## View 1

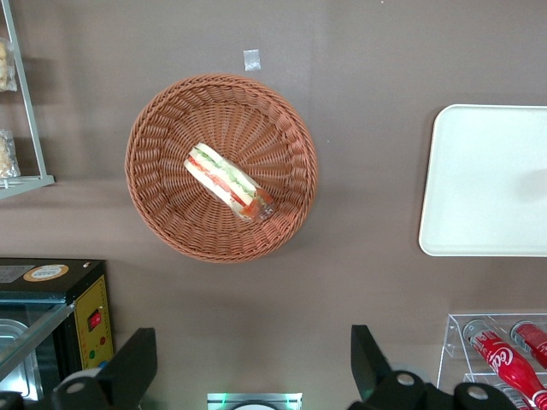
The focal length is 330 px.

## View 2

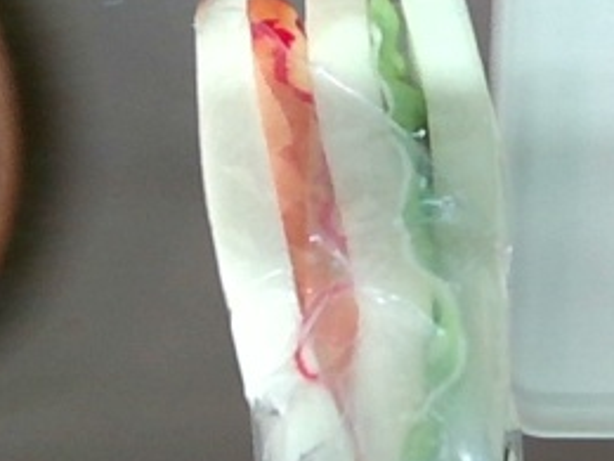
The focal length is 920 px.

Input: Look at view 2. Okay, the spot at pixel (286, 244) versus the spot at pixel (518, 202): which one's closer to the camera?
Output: the spot at pixel (286, 244)
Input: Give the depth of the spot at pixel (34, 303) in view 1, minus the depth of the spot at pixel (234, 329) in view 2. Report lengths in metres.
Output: 0.346 m
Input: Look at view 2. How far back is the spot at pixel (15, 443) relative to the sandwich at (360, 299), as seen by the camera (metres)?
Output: 0.361 m
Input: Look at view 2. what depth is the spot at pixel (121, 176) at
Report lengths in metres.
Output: 0.441 m
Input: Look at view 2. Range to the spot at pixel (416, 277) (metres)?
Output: 0.128 m
